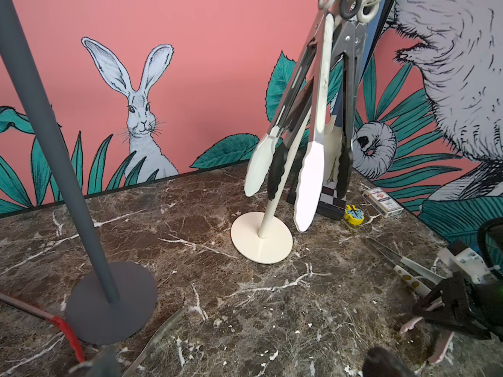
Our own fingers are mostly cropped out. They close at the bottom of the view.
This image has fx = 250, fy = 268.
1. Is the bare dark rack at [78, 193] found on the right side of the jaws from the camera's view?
No
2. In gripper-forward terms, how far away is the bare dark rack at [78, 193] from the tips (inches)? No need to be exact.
8
